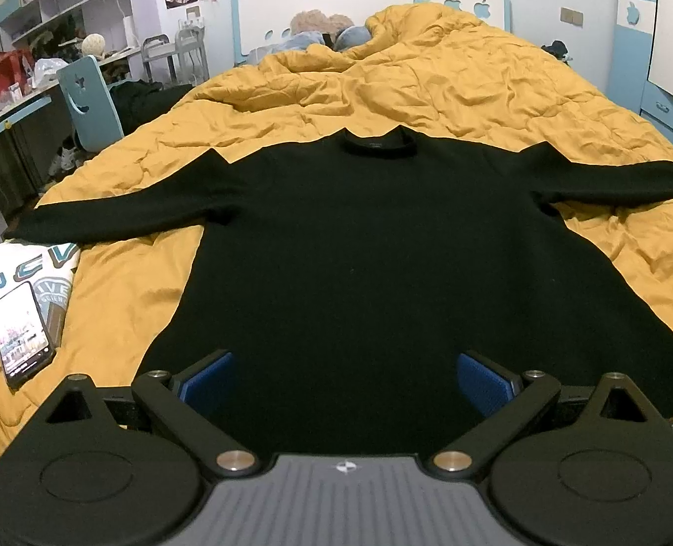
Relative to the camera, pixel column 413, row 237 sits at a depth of 43.4 centimetres.
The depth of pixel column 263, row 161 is 64.0 centimetres.
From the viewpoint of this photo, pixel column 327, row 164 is 62.9 centimetres away.
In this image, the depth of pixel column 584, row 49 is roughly 163.8 centimetres.
